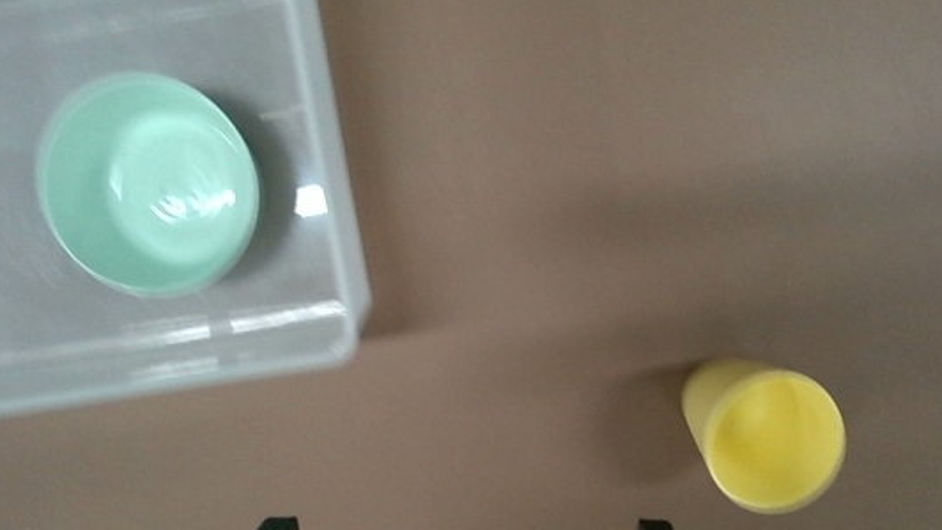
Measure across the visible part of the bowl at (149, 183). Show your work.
Real size ≈ 12.8 cm
Edge pixels: (70, 98), (226, 273)
Size in pixels = √((226 − 70)² + (273 − 98)²) = 234 px
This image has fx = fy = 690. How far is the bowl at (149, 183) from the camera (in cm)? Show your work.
Depth = focal length × real size / size in pixels = 690 × 12.8 / 234 = 37.7 cm
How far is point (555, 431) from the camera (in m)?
0.448
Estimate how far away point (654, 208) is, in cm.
42.8
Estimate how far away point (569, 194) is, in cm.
42.5
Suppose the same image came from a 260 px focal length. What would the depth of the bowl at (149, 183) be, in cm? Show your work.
Depth = focal length × real size / size in pixels = 260 × 12.8 / 234 = 14.2 cm
